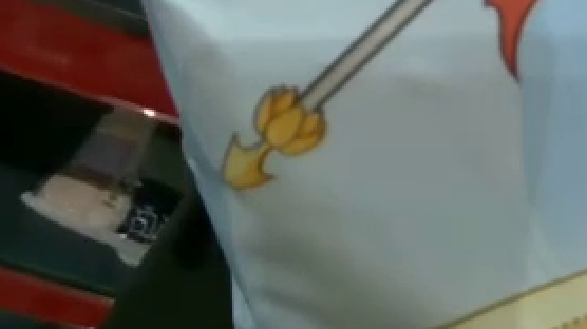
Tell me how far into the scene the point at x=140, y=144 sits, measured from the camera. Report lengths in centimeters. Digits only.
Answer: 70.3
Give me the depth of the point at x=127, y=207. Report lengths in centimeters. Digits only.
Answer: 67.9
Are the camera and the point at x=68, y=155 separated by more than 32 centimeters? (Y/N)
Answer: Y
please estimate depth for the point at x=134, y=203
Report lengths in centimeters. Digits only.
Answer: 68.0
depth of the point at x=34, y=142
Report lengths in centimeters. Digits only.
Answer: 74.4
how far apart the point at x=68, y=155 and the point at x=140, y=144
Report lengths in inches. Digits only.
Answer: 2.9
